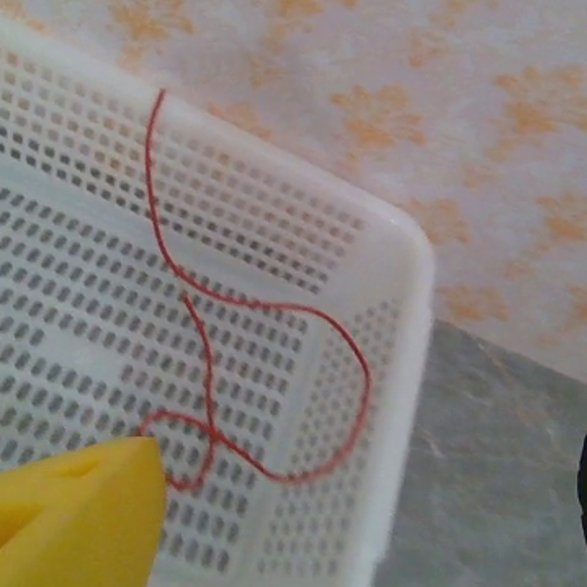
To reach the white basket at pixel (17, 324), the hand has to go left.
In the pointing direction, the distance still to close between the jaws and the white basket at pixel (17, 324) is 247mm.
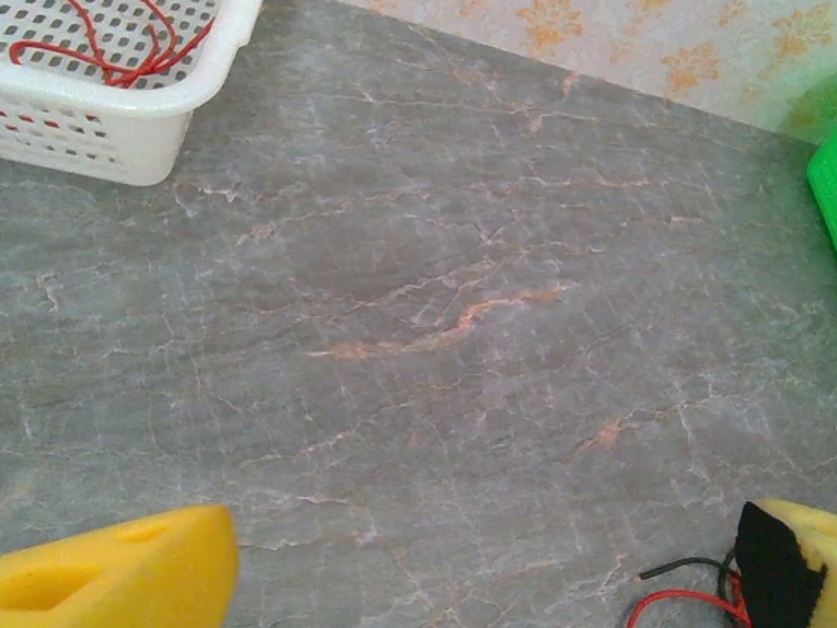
To reach the white basket at pixel (65, 122), the hand has to go left.
In the pointing direction, the distance still to close between the jaws and the white basket at pixel (65, 122) is 208mm.
